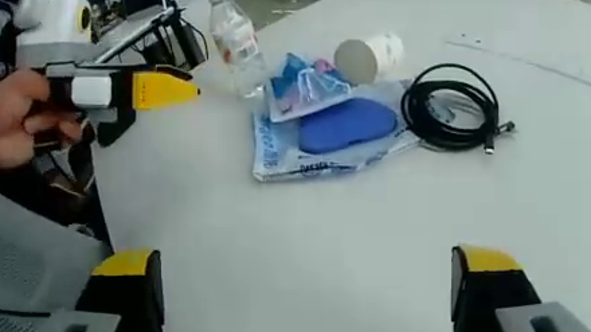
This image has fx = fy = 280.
In the real world, how wide is the paper cup at (364, 61)?
Options: 52 mm | 73 mm
52 mm
Checking: how far is the paper cup at (364, 61) from my camera right now?
Options: 686 mm | 341 mm
341 mm
